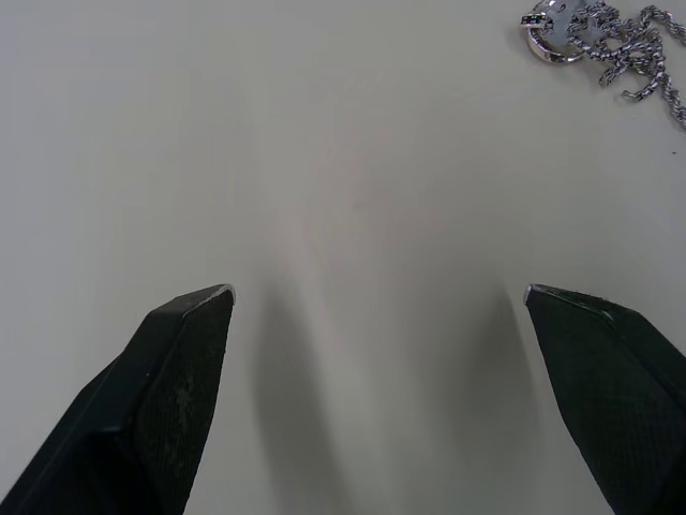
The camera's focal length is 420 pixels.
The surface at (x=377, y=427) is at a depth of 11.1 cm.
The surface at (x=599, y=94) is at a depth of 12.3 cm.
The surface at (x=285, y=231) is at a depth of 12.8 cm.
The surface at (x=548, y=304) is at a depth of 8.8 cm.
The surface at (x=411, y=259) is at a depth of 11.9 cm.
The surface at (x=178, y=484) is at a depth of 6.6 cm.
